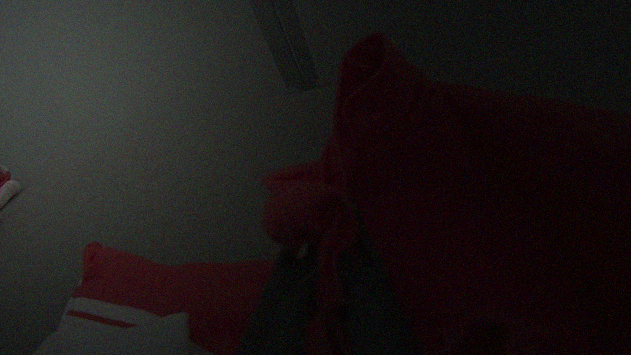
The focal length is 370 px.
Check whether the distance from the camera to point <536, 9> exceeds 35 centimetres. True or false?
true
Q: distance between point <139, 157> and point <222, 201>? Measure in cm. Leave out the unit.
19
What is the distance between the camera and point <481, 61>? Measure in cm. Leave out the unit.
33
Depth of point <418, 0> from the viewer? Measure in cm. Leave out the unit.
62
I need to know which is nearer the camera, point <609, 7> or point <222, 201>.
point <222, 201>
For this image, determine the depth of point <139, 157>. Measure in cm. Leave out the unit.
41
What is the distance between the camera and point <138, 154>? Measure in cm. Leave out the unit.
42
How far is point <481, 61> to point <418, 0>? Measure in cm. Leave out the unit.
35
